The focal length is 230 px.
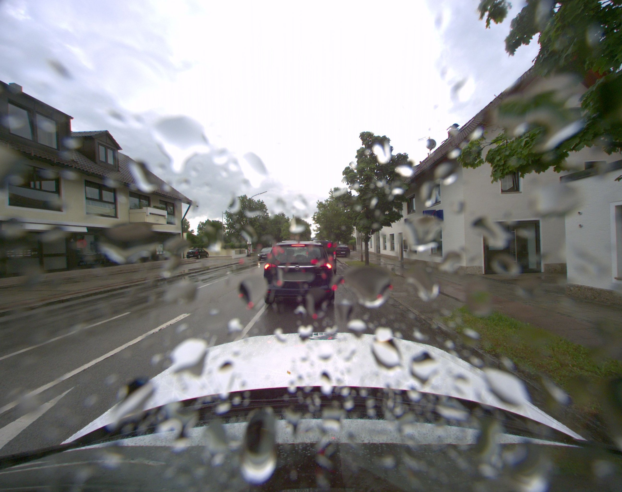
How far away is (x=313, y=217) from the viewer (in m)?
41.1

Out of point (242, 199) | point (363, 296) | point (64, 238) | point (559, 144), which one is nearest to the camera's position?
point (559, 144)

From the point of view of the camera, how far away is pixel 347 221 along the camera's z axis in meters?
39.8

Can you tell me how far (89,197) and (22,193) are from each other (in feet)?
9.43

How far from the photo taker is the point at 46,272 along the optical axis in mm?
12338

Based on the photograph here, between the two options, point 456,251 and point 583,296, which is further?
point 456,251

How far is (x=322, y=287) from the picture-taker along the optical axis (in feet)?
17.7

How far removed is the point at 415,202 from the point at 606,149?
14.5 meters

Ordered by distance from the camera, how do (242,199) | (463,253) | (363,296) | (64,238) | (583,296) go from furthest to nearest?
(242,199)
(363,296)
(64,238)
(463,253)
(583,296)

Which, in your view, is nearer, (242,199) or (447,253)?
(447,253)

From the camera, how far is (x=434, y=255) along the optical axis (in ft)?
44.0

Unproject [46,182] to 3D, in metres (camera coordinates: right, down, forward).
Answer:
(-15.66, -3.58, 13.55)

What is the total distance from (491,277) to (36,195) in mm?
23869

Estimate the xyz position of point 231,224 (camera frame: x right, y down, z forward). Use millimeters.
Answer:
(-15138, -3519, 42075)

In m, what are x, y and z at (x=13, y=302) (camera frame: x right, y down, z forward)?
(-9.57, 1.80, 7.38)

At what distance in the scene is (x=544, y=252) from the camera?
10.3m

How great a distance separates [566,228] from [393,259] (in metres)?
15.8

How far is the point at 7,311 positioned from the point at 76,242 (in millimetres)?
9985

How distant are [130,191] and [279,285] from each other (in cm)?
1915

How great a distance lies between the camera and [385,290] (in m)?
7.70

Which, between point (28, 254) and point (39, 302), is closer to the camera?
point (39, 302)

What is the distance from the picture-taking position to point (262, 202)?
4343 cm

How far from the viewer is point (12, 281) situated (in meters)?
10.1
